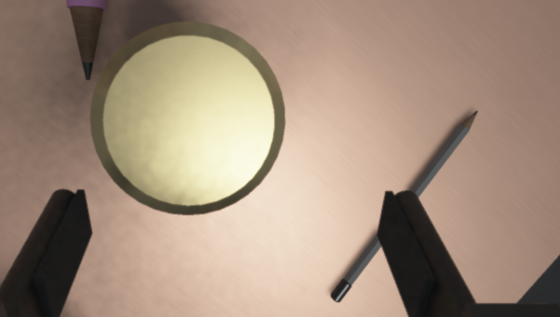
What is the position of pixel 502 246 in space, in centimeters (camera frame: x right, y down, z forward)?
(13.5, 5.4, 30.9)

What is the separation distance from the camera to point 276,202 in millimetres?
275

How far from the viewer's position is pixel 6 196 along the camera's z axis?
0.244 metres

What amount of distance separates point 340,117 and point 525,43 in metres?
0.116

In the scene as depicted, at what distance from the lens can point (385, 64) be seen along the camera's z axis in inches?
10.80

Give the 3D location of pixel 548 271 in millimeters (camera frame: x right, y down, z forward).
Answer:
(631, 267, 1209)

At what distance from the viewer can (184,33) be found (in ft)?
0.401

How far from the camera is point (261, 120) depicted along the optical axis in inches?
5.09

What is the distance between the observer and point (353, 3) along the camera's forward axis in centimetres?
26.5

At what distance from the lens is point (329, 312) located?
0.293 meters

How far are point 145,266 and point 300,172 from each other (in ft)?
0.333

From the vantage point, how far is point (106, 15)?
240mm
